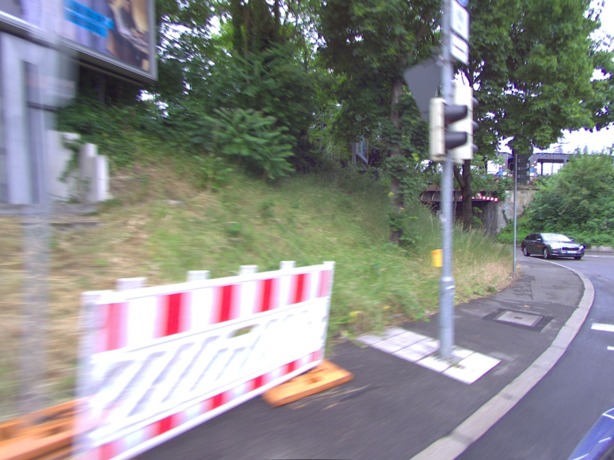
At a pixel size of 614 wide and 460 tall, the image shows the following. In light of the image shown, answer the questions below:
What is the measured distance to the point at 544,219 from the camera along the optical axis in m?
33.6

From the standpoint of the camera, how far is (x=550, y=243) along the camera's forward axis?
2102 cm

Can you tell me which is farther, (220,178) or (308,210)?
(308,210)

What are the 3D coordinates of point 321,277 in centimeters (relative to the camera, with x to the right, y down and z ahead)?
(23, 70, 578)

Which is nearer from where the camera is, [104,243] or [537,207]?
[104,243]

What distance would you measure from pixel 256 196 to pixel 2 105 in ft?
15.3

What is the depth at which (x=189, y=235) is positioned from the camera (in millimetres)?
6005

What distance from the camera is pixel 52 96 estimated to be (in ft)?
7.09

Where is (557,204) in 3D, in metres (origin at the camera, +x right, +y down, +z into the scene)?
(21.73, -2.13, 32.94)

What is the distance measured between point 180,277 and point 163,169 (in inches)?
156

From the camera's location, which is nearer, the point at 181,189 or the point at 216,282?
the point at 216,282

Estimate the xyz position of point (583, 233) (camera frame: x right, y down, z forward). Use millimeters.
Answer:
(21154, 224, 29065)

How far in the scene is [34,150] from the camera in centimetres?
590

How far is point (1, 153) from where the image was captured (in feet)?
19.3

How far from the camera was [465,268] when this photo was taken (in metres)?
8.96

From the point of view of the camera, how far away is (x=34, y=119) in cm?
592

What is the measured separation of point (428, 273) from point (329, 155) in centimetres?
954

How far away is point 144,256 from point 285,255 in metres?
2.52

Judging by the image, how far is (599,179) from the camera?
30025mm

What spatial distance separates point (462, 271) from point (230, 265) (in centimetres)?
576

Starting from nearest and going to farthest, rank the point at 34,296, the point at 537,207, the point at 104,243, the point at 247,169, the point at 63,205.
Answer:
the point at 34,296 → the point at 104,243 → the point at 63,205 → the point at 247,169 → the point at 537,207

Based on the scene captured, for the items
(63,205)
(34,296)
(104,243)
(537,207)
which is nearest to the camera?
(34,296)

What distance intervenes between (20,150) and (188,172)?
121 inches
